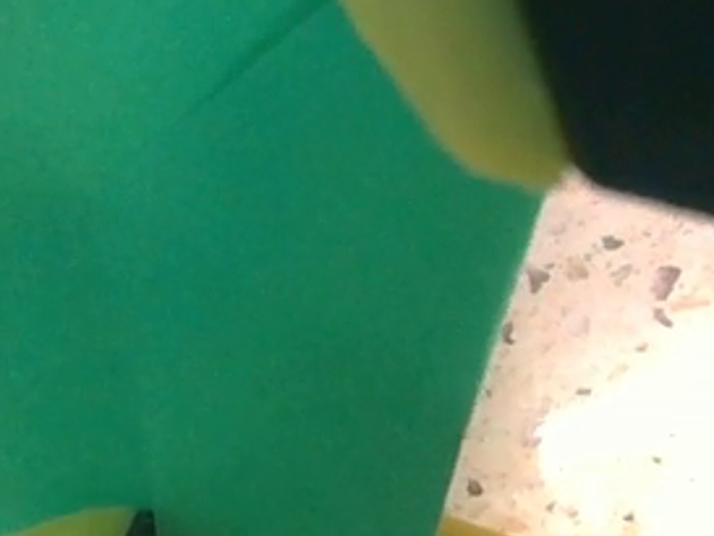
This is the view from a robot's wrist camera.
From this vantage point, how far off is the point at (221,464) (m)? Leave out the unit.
0.097
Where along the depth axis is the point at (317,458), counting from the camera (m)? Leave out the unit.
0.095
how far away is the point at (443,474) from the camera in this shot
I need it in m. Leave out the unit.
0.094
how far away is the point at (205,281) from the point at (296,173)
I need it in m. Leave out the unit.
0.014
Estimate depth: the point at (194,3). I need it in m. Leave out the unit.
0.089
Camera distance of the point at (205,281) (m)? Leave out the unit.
0.094
